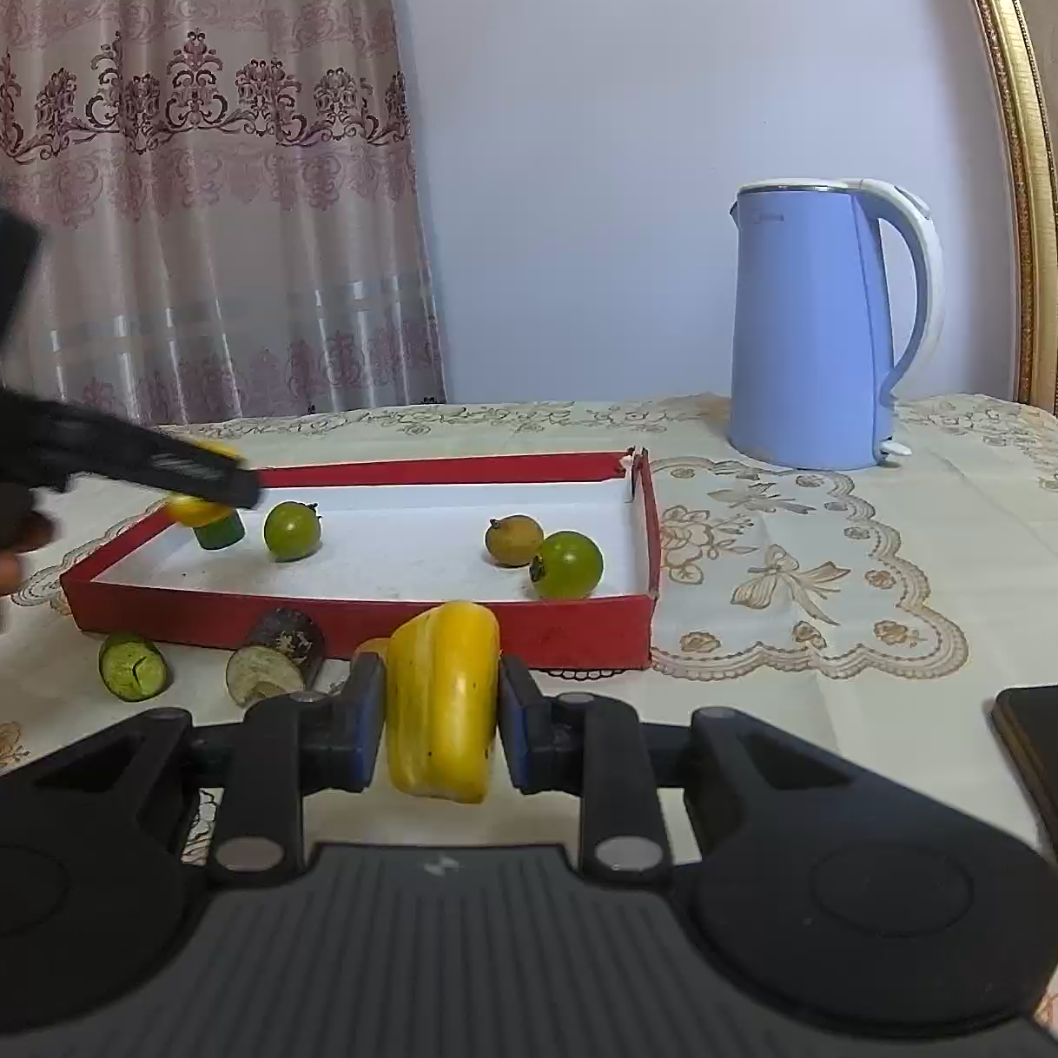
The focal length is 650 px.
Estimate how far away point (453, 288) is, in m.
1.45
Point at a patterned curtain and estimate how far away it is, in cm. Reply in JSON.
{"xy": [69, 221], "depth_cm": 92.4}
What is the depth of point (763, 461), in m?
0.48
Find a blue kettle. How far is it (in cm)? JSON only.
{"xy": [820, 326], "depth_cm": 42.2}
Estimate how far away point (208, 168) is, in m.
1.04
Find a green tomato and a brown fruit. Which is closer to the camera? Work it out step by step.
Green tomato: at (568, 565), depth ≈ 29.6 cm
Brown fruit: at (513, 540), depth ≈ 34.5 cm
Depths: 29.6 < 34.5
Closer to the camera: green tomato
